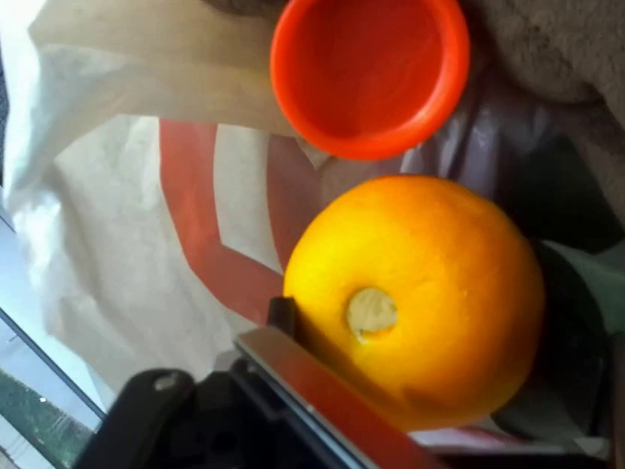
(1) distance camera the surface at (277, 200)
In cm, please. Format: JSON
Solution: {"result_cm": 20.1}
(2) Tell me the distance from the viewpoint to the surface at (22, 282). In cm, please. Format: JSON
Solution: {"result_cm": 113.8}
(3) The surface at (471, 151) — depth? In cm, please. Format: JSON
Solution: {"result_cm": 17.0}
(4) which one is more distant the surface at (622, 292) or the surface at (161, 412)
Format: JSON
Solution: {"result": "surface at (622, 292)"}
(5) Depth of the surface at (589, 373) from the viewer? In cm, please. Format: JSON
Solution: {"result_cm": 13.3}
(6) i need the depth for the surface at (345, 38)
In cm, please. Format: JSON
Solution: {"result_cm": 14.1}
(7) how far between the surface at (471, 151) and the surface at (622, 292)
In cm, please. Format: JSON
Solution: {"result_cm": 5.8}
